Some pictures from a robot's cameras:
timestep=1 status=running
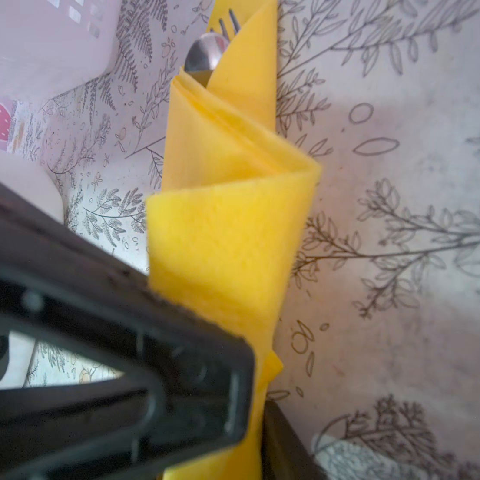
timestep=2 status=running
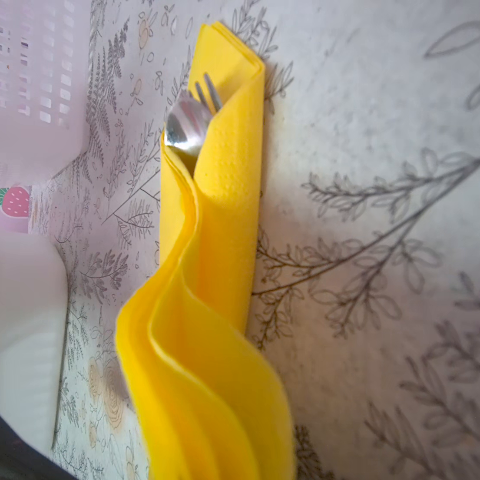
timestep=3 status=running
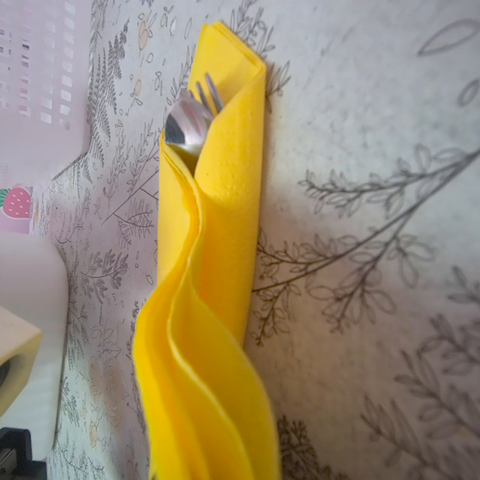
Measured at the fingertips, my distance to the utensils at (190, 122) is 9.1 cm.
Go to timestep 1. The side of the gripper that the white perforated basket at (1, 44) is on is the left.
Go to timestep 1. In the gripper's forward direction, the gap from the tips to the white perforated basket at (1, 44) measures 14.4 cm.
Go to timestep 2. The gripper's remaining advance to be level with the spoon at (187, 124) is 4.3 cm.
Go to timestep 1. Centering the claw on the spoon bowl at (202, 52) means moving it 0.1 cm to the left and 10.3 cm up.
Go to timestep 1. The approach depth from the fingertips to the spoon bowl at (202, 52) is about 8.2 cm.
